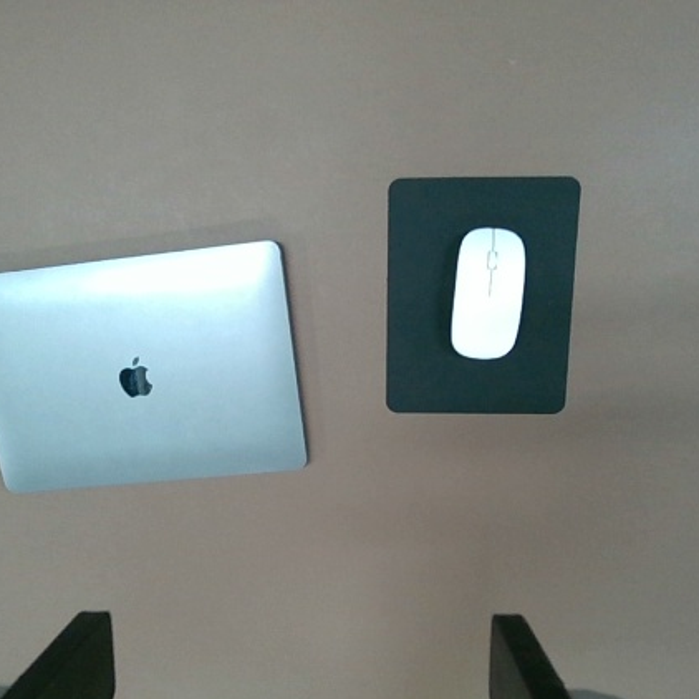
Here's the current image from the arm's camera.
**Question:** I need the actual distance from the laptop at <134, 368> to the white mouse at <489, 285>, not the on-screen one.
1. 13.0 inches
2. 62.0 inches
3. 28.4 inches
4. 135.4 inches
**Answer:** 1

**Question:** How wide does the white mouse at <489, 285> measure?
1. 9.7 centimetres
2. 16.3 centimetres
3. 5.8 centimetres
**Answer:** 3

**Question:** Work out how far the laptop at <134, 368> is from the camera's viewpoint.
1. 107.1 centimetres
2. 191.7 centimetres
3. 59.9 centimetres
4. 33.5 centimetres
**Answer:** 3

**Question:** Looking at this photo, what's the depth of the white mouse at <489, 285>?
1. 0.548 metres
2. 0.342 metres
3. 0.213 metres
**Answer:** 1

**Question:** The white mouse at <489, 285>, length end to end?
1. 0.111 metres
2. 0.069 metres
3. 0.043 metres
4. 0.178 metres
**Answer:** 1

